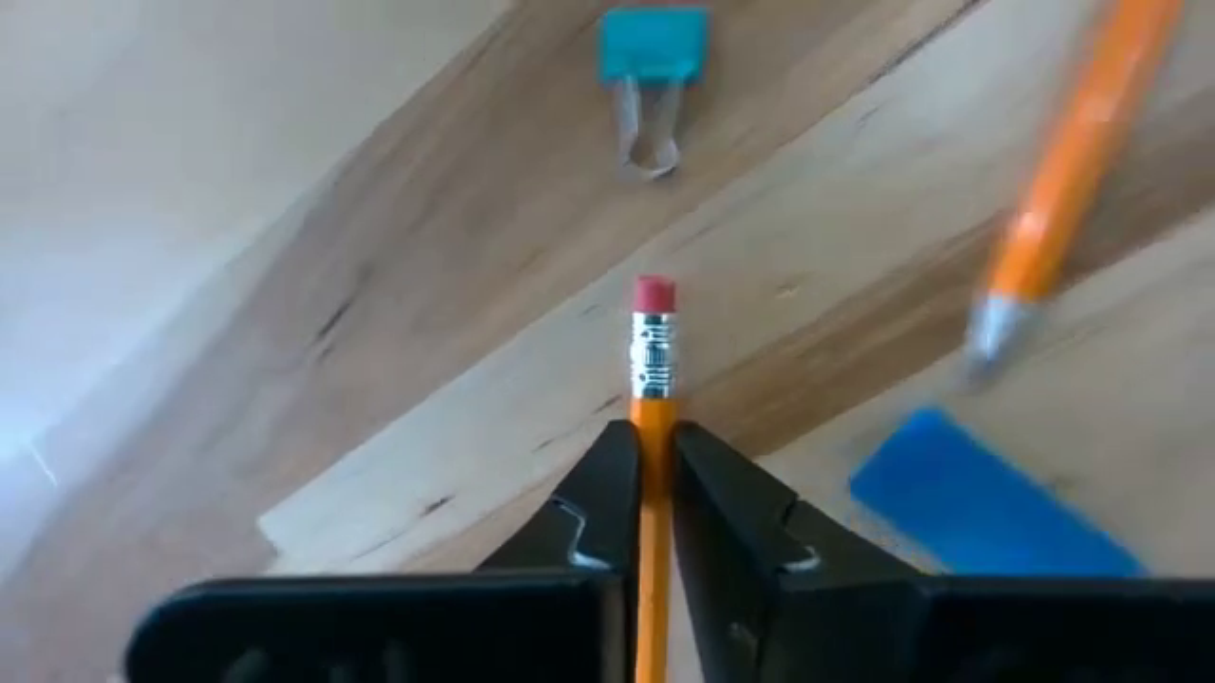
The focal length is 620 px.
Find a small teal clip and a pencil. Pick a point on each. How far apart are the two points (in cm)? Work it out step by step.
Small teal clip: at (652, 36), depth ≈ 10.2 cm
Pencil: at (1073, 158), depth ≈ 9.8 cm
Offset in the image plane ≈ 7.1 cm
Depth offset = 10.2 - 9.8 = 0.4 cm
Total distance = √(offset in the image plane² + depth offset²) = √(7.1² + 0.4²) = 7.1 cm
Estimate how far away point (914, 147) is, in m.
0.10
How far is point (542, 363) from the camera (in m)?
0.12
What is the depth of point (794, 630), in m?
0.05
